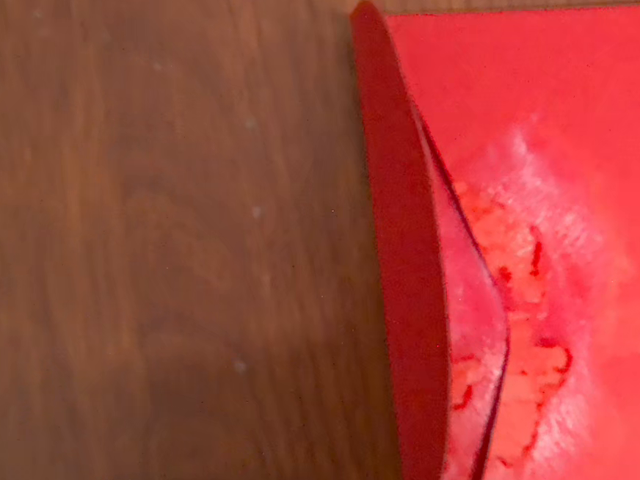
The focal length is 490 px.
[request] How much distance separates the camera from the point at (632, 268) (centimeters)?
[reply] Along the camera's viewing axis, the point at (632, 268) is 9.0 centimeters out.
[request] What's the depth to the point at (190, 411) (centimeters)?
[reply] The camera is separated from the point at (190, 411) by 9.1 centimeters.
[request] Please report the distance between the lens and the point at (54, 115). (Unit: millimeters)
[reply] The camera is separated from the point at (54, 115) by 93 millimeters.
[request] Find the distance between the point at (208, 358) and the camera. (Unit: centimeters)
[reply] Measured from the camera, the point at (208, 358) is 9.1 centimeters away.
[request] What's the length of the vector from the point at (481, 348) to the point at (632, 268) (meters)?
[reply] The point at (481, 348) and the point at (632, 268) are 0.036 meters apart.
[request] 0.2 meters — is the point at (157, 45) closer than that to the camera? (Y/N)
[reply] Y.
